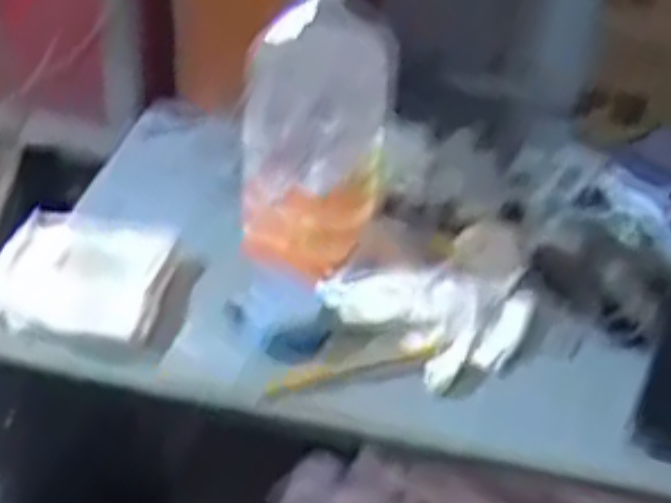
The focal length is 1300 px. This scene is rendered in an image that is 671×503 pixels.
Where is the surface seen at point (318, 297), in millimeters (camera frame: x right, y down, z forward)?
(-12, 34, 942)

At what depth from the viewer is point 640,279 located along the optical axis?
89.0 centimetres

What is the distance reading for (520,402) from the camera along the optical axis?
88.3cm

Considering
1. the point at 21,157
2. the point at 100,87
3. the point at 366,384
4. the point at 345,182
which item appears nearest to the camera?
the point at 366,384

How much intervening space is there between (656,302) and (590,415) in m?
0.091

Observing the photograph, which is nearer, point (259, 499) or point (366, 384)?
point (366, 384)

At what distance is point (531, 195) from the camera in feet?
3.702

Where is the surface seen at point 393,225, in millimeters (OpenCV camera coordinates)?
(45, -20, 1007)

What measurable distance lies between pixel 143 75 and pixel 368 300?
181.0cm

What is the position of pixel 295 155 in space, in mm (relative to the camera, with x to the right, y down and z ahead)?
(-29, -69, 944)

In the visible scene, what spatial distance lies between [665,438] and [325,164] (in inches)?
11.96

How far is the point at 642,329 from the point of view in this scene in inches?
35.89

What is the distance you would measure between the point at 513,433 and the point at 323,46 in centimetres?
30.5

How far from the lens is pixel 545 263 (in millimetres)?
965

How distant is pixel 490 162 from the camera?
1107mm

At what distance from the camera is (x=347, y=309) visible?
934mm

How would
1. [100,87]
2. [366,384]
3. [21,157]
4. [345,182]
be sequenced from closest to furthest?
[366,384], [345,182], [21,157], [100,87]

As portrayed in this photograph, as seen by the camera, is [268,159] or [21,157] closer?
[268,159]

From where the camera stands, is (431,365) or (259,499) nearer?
(431,365)

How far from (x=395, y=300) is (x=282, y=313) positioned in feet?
0.280

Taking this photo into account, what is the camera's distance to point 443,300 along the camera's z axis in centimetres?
93.0

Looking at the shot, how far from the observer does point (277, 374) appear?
87.1 cm

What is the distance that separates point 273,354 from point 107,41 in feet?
6.263
